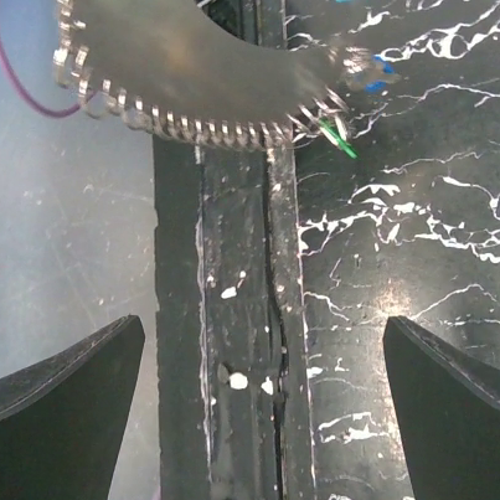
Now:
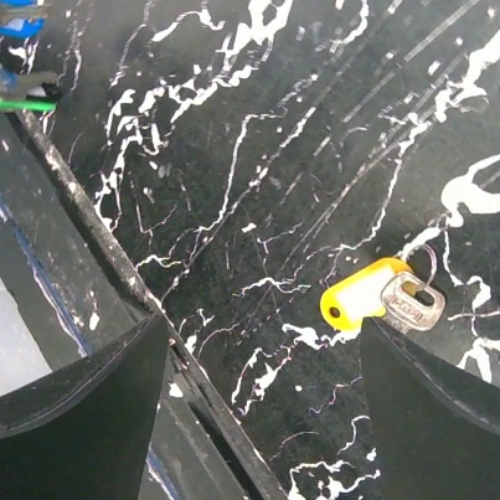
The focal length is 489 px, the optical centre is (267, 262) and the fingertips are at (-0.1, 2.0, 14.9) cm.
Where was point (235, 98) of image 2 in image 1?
[475, 266]
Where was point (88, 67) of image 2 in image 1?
[373, 141]
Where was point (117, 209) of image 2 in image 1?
[319, 245]
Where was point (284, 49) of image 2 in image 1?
out of view
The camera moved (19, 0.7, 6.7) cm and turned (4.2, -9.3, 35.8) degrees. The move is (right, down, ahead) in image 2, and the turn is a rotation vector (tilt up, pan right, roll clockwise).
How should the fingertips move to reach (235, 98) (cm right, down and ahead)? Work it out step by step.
Same point in image 1: (475, 266)
Lens distortion: small
Corrected for the turn = (475, 266) rotated by (-4.2, 9.3, -35.8) degrees = (540, 144)
Shift in x = 540 - 235 = 305 px
Pixels from centre = 540 - 267 = 273 px
Depth = (focal length * move right - pixels from centre * move ahead) / shift = (489 * 19 - 273 * 6.7) / 305 = (9291 - 1829.1) / 305 = 7461.9 / 305 = 24.5 cm
Right of the camera = (x - centre x) * depth / focal length = (235 - 267) * 24.5 / 489 = -1.6 cm
Down from the camera = (y - centre y) * depth / focal length = (98 - 262) * 24.5 / 489 = -8.2 cm
From the fingertips = (right, down, depth) - fingertips = (-1.6, -8.2, 24.5) - (-0.1, 2.0, 14.9) = (-1.5, -10.2, 9.6) cm
If I closed now, would that point be between the fingertips? no
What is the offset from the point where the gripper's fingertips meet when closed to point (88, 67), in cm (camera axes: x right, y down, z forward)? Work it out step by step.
Same point in image 1: (373, 141)
Lens distortion: small
Corrected for the turn = (373, 141) rotated by (-4.2, 9.3, -35.8) degrees = (368, 109)
Shift in x = 368 - 88 = 280 px
Pixels from centre = 368 - 267 = 101 px
Depth = (focal length * move right - pixels from centre * move ahead) / shift = (489 * 19 - 101 * 6.7) / 280 = (9291 - 676.7) / 280 = 8614.3 / 280 = 30.8 cm
Right of the camera ~ -11.4 cm
Down from the camera ~ -12.4 cm
From the fingertips = (right, down, depth) - fingertips = (-11.4, -12.4, 30.8) - (-0.1, 2.0, 14.9) = (-11.3, -14.4, 15.9) cm
If I closed now, would that point be between the fingertips? no
